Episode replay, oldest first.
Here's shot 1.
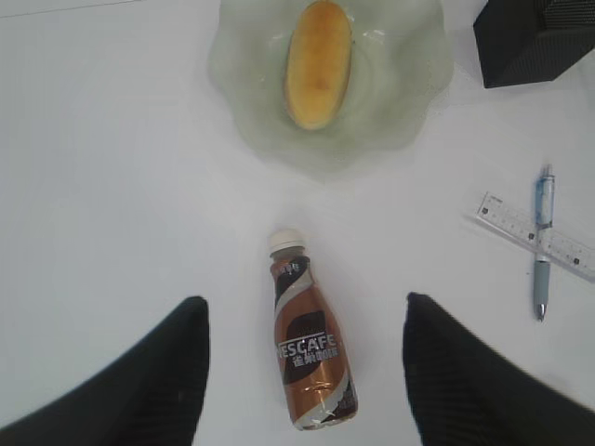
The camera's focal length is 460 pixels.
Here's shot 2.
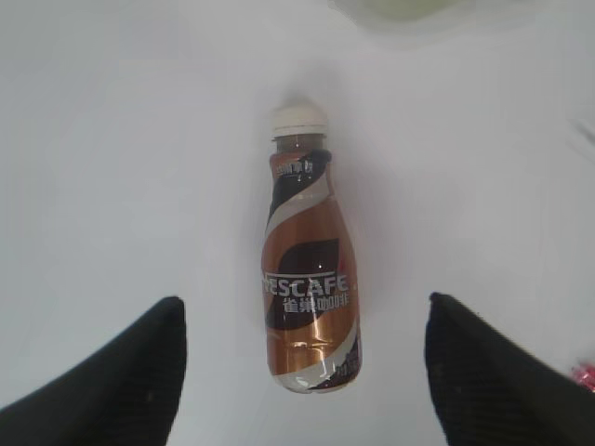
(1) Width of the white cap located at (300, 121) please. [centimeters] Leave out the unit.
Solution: 1.8
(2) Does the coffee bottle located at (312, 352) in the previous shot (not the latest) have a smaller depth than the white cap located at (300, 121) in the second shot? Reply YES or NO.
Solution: NO.
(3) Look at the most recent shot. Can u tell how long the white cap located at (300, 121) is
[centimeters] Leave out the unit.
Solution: 3.3
